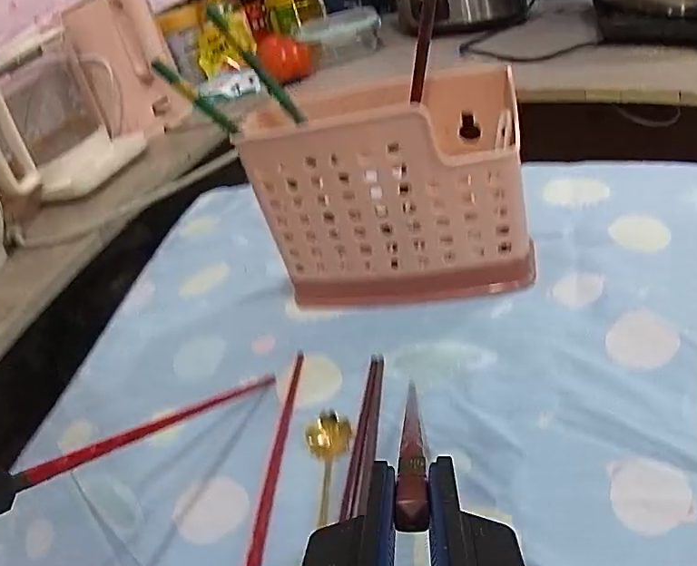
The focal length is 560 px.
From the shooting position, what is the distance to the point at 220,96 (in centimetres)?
83.8

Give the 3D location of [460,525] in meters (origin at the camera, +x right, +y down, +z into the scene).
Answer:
(0.019, 0.042, 0.089)

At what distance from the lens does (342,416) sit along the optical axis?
0.326 m

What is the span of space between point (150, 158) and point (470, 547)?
0.714 meters

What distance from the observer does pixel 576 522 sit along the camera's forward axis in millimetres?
232

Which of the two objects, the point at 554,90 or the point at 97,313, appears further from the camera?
the point at 97,313

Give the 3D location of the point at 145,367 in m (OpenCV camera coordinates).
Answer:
(-0.167, 0.065, 0.434)

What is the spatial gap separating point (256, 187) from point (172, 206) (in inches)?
15.67

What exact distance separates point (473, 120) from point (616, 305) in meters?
0.161

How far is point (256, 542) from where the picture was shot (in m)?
0.276

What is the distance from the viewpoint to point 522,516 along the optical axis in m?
0.245

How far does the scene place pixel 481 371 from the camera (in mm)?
330

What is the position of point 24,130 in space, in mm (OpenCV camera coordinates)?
(-485, -235, 713)

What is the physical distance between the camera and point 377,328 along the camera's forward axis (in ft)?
1.287

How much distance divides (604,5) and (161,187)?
0.722m

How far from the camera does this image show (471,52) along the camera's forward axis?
31.83 inches

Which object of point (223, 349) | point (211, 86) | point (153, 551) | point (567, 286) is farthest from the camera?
point (211, 86)

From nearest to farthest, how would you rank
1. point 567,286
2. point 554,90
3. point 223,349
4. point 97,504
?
point 97,504, point 567,286, point 223,349, point 554,90

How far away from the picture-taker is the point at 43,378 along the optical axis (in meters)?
0.780

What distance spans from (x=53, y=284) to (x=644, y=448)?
51.8 cm

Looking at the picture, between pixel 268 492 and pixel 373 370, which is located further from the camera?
pixel 373 370

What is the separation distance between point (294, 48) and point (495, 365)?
2.388ft

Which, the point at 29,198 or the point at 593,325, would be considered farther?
the point at 29,198
